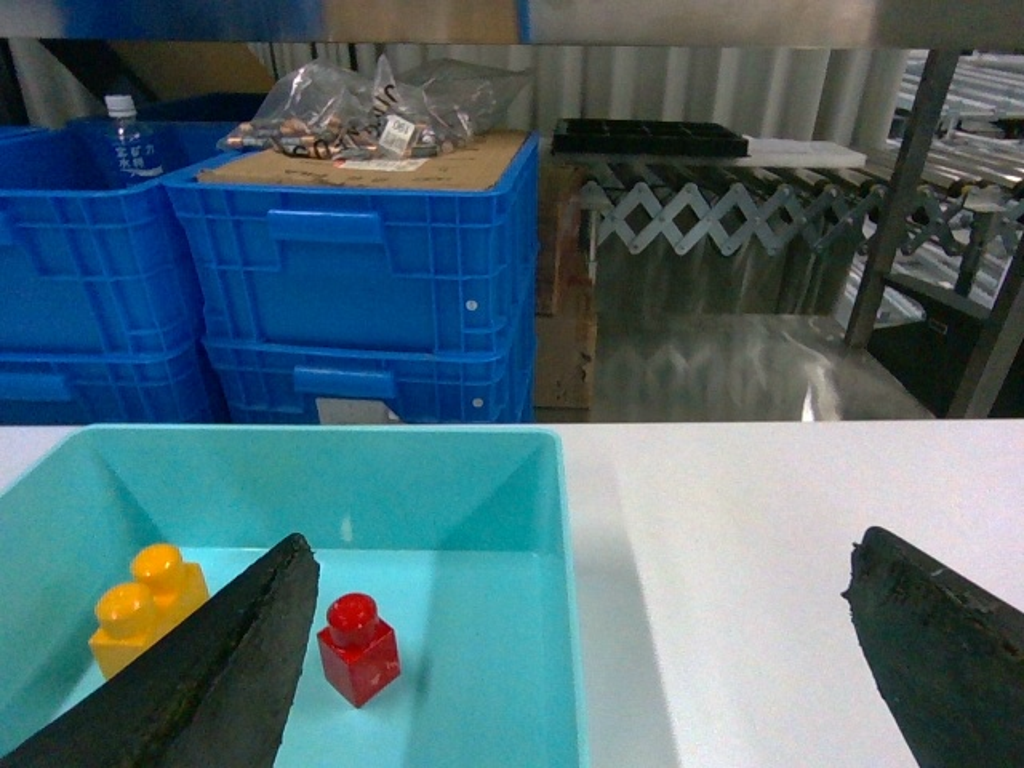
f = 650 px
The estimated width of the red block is 4.2 centimetres.
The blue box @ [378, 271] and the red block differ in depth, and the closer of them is the red block.
